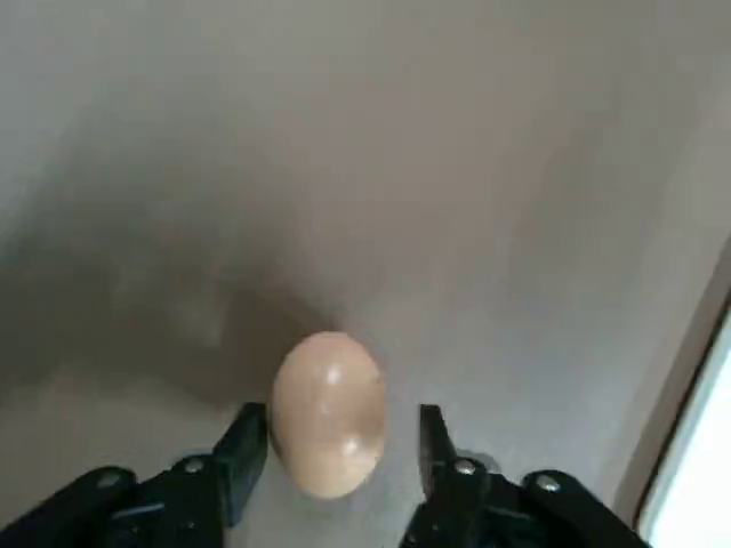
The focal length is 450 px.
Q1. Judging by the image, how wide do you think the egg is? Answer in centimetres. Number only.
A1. 3.7

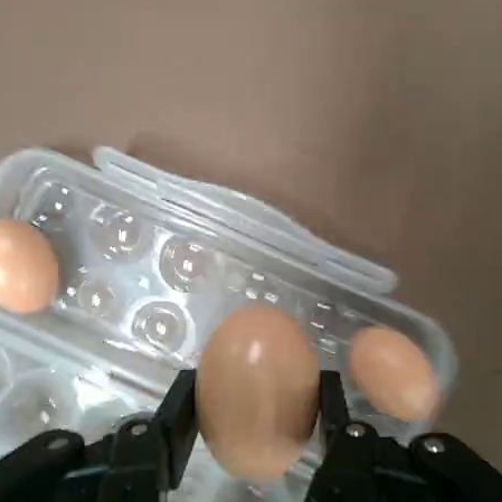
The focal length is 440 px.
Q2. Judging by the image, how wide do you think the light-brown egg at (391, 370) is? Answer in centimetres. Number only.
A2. 4.2

